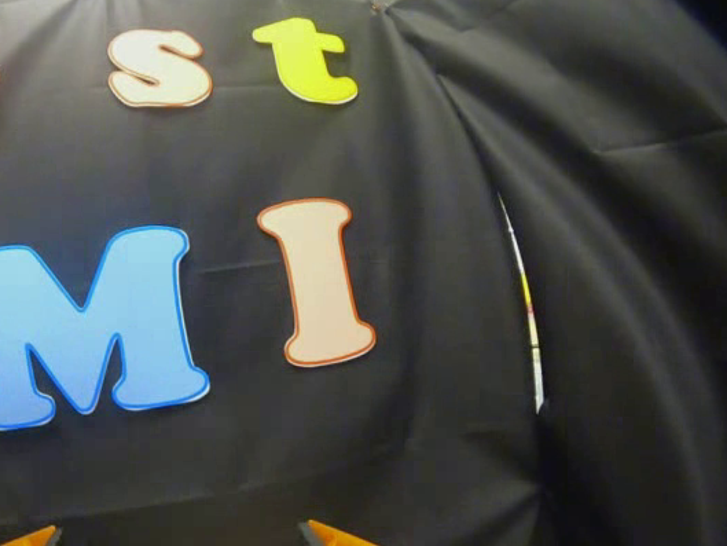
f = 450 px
Find which of point x=61, y=290 and point x=322, y=473 lies farther from the camera.
Answer:
Point x=322, y=473.
Find which of point x=14, y=333 and point x=219, y=336 lies farther from the camera.
Answer:
Point x=219, y=336.
Find which of point x=456, y=370 and point x=81, y=107 lies farther from the camera.
Answer:
Point x=456, y=370.
